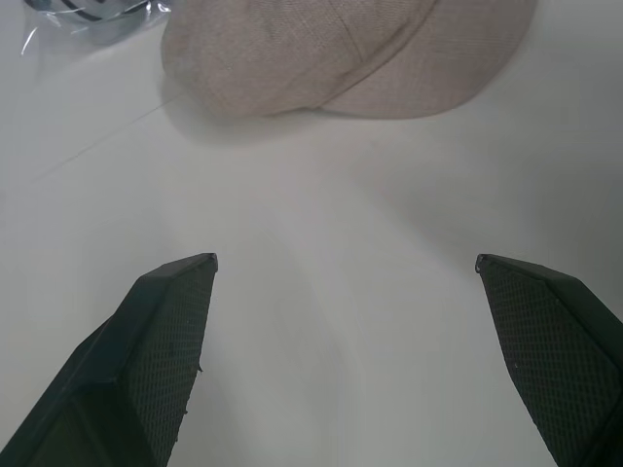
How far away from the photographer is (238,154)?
26.3 cm

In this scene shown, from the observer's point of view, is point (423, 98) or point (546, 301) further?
point (423, 98)

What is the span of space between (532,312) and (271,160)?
0.202m

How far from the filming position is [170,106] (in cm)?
30.2

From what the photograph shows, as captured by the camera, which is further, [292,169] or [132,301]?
[292,169]

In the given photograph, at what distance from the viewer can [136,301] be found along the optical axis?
6.9 cm

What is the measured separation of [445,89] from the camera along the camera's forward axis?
23.9cm

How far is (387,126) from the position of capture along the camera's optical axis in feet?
0.811

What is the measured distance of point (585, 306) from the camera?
0.068 metres

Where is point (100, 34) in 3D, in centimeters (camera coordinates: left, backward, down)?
(20.3, -36.6, -19.4)

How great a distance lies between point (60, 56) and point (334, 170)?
1.033 feet

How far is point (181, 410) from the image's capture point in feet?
0.250

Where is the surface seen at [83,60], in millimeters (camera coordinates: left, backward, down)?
(216, -359, -166)

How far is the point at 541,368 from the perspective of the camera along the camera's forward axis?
7.5 cm

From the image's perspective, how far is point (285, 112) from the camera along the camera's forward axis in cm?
26.7

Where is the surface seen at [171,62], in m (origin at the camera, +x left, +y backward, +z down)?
(0.092, -0.250, -0.114)

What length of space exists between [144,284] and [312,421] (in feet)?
0.428

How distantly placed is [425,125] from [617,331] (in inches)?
7.83

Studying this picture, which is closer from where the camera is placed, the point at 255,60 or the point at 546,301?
the point at 546,301

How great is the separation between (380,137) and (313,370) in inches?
5.80

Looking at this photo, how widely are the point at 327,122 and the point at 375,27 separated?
0.064 meters
